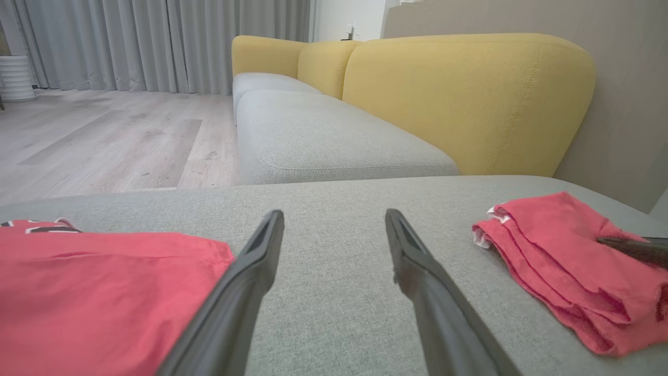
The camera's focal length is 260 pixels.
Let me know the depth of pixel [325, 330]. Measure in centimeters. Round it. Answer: Around 17cm.
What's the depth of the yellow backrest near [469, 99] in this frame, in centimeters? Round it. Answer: Around 71cm.
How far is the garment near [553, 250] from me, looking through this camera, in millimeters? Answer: Around 224mm.
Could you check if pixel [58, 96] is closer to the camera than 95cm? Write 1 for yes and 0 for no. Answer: 0
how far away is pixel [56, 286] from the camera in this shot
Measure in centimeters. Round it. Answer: Around 13cm.
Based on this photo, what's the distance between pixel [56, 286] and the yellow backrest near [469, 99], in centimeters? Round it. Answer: Around 85cm.
